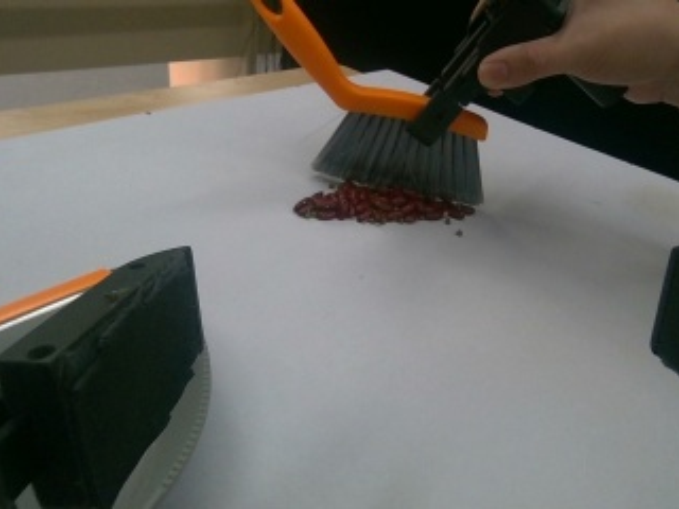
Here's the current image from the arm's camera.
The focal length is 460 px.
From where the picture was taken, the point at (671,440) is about 8.6 inches away.
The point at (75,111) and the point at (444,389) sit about 17.0 inches from each other.
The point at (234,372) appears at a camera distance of 8.8 inches.
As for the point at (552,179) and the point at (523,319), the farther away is the point at (552,179).
